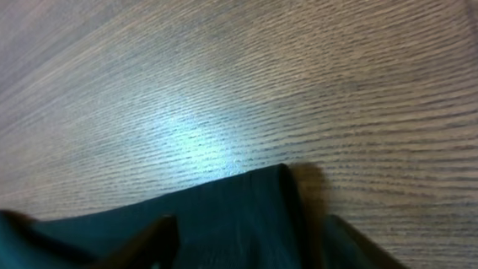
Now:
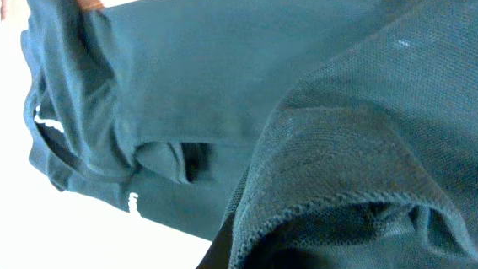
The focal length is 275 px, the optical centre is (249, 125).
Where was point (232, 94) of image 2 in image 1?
out of view
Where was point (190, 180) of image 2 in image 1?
out of view
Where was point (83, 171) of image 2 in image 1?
out of view
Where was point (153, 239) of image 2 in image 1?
out of view
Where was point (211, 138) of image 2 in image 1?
out of view
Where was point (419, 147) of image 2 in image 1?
out of view
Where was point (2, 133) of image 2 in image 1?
out of view
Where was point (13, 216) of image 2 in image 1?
out of view
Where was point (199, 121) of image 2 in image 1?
out of view
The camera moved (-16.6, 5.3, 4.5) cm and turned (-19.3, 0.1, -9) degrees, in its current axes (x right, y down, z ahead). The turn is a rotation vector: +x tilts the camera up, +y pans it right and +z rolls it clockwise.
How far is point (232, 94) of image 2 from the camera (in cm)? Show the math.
Match in image 1: out of view, so can't triangulate
Depth ≈ 19.4 cm
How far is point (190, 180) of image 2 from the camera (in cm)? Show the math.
Match in image 1: out of view, so can't triangulate
Depth ≈ 21.9 cm
